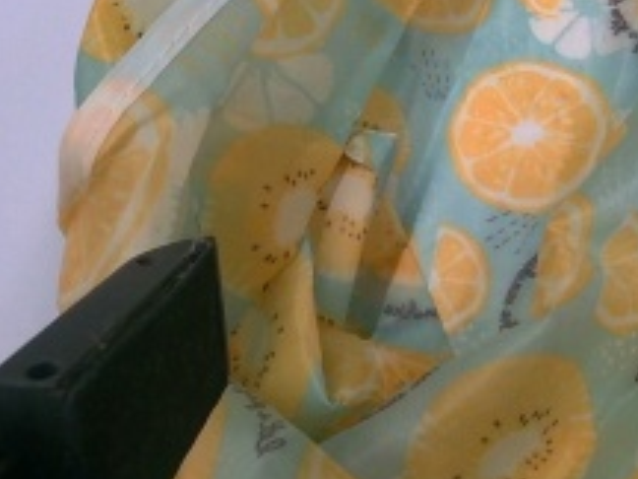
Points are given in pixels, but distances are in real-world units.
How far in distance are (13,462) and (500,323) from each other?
14.7 cm

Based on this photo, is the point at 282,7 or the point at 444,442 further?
the point at 282,7

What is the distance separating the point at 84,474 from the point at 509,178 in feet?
0.526

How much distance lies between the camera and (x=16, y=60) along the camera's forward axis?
0.888 feet

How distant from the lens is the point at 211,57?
140mm

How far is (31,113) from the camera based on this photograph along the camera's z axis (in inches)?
10.31

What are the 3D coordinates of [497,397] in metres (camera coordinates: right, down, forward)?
(0.038, 0.034, 0.133)

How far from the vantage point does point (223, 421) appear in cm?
13.5

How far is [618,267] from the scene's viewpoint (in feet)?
0.463

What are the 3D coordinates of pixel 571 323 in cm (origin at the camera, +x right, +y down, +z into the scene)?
(5.5, 1.8, 13.3)

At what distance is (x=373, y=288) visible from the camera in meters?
0.197

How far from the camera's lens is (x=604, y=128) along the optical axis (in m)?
0.191

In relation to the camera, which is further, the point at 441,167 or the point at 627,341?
the point at 441,167

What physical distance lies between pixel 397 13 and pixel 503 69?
4.3 cm

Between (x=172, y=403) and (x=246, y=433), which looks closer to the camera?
(x=172, y=403)

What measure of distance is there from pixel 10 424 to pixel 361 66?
0.461 ft

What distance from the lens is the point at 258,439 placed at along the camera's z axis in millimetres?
132
